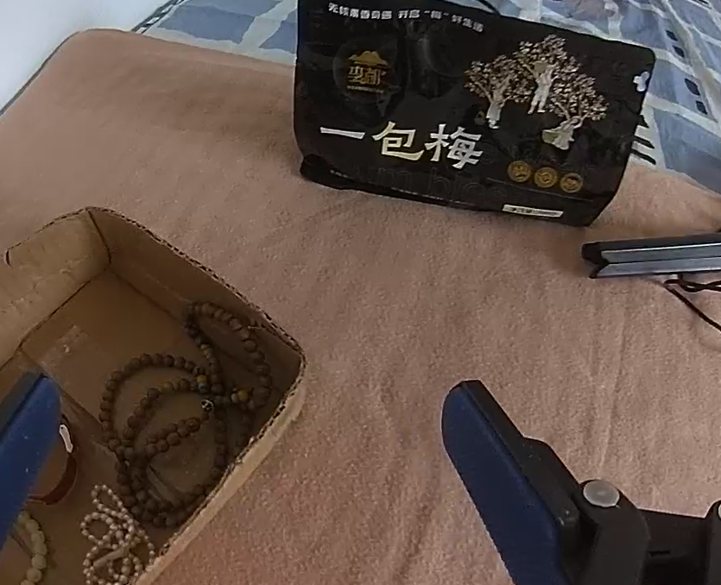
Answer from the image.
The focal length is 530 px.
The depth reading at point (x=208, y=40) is 514 mm.
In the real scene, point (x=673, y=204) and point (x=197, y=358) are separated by 414 mm, point to point.
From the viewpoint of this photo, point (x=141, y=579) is 175 mm away.
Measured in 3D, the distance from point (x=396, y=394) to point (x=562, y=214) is 187 mm.
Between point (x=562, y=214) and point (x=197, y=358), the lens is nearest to point (x=197, y=358).
